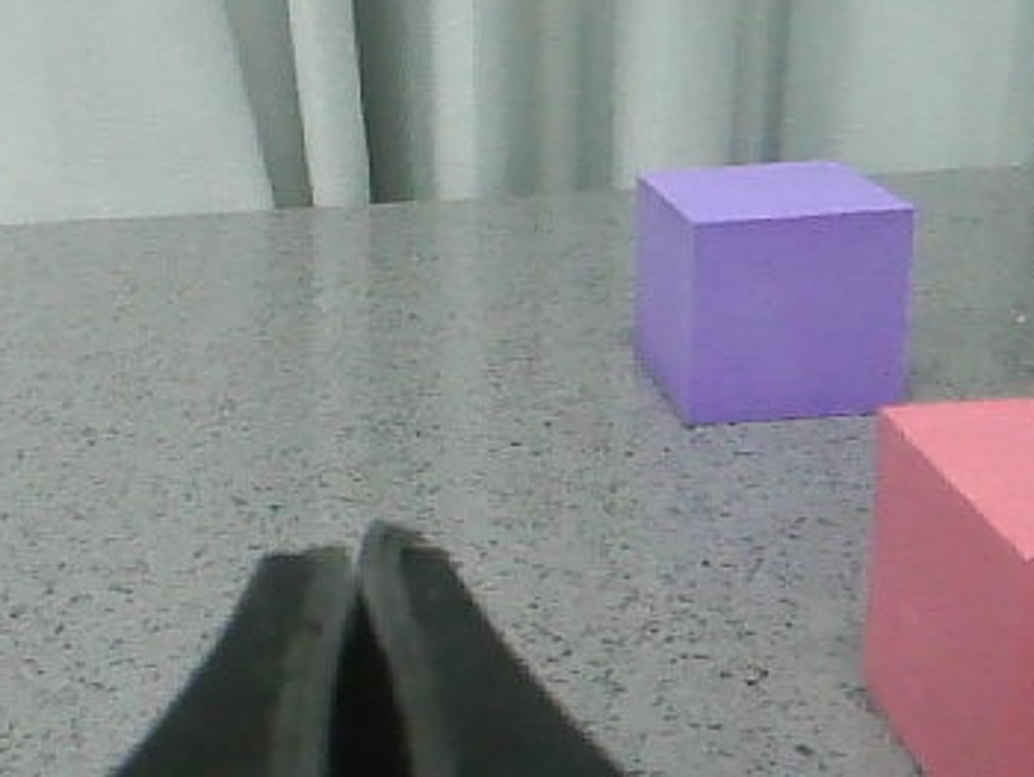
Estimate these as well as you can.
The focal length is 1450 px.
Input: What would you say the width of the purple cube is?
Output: 77 mm.
